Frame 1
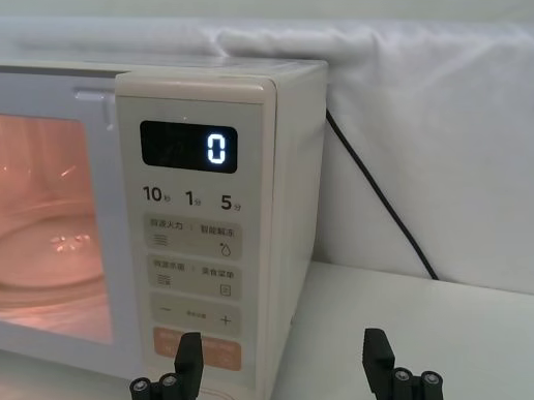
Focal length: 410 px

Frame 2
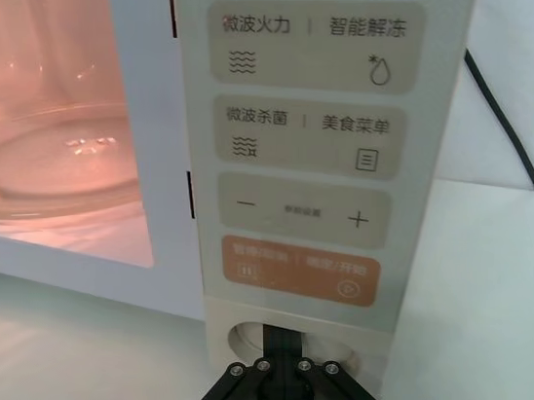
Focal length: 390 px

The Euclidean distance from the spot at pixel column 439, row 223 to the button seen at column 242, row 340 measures 9.2 inches.
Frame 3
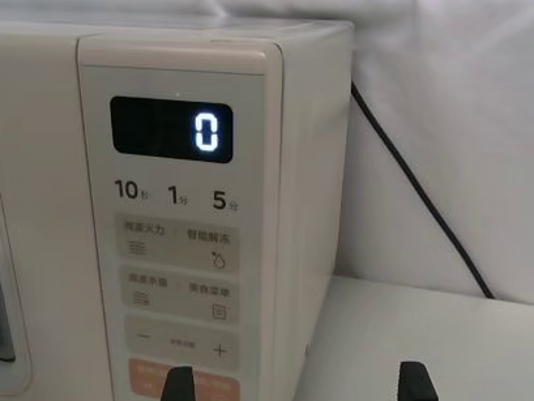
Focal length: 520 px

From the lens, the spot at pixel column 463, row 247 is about 19.7 inches away.
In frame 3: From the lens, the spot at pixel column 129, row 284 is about 9.4 inches away.
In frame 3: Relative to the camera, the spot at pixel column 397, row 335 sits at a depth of 17.7 inches.
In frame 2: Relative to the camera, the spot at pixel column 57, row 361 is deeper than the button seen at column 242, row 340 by 1.3 inches.
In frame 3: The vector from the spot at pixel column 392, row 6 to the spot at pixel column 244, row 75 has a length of 11.4 inches.
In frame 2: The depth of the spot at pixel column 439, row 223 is 13.4 inches.
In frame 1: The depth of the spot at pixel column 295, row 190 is 12.1 inches.
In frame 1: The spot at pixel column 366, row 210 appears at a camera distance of 20.0 inches.
